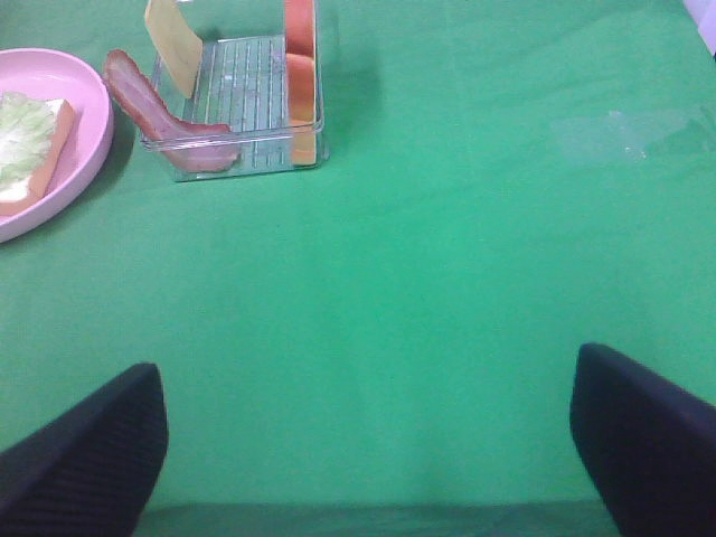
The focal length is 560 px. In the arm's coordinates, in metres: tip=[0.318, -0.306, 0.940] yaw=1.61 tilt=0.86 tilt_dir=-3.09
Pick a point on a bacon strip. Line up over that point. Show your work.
Bacon strip: at (130, 88)
Going straight down, the gripper lands at: (353, 488)
Gap right in the picture ~ -0.153 m
Gap up in the picture ~ 0.251 m
Picture right, in the arm's axes = (cos(yaw), sin(yaw)) = (cos(1.61), sin(1.61)) = (-0.039, 0.999)
Picture up, in the arm's axes = (-sin(yaw), cos(yaw)) = (-0.999, -0.039)
Move = gap right * picture right + gap up * picture up = -0.153 * (-0.039, 0.999) + 0.251 * (-0.999, -0.039) = (-0.245, -0.163) m
New position = tip + move = (0.318, -0.306) + (-0.245, -0.163) = (0.073, -0.469) m
Length of the move = sqrt((-0.245)**2 + (-0.163)**2) = 0.294 m
Lined up before the move (within 0.02 m)? 0.294 >= 0.02, so no
